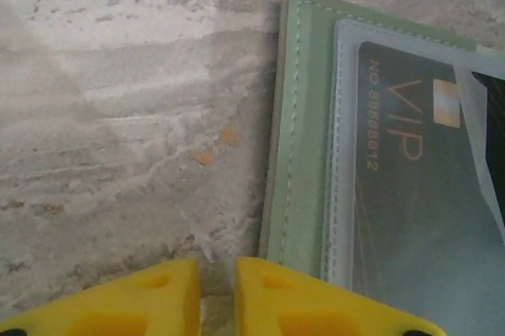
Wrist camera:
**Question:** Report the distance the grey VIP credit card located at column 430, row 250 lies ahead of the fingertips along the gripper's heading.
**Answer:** 0.5 inches

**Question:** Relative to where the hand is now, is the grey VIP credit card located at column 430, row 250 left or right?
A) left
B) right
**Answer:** B

